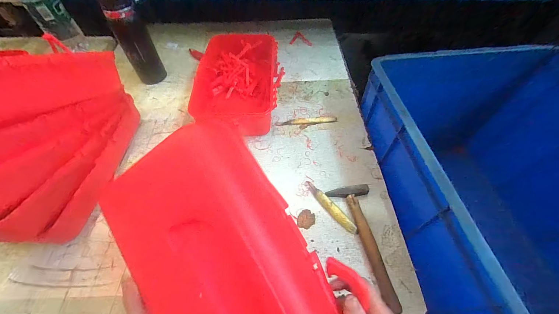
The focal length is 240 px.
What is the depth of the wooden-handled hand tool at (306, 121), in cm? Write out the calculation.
Opposite edges: (275, 123), (337, 119)
Real size parallel to the image plane ~ 16.2 cm
Size in the image = sqrt((337 - 275)**2 + (123 - 119)**2) = 62 px
Distance = focal length * real size / size in the image = 240 * 16.2 / 62 = 62.7 cm
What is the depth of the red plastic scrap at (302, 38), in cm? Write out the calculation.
Opposite edges: (289, 43), (312, 44)
Real size parallel to the image plane ~ 8.5 cm
Size in the image = sqrt((312 - 289)**2 + (44 - 43)**2) = 23 px
Distance = focal length * real size / size in the image = 240 * 8.5 / 23 = 88.7 cm
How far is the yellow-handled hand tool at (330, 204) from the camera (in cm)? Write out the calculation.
Opposite edges: (306, 183), (356, 233)
Real size parallel to the image plane ~ 14.5 cm
Size in the image = sqrt((356 - 306)**2 + (233 - 183)**2) = 71 px
Distance = focal length * real size / size in the image = 240 * 14.5 / 71 = 49.0 cm
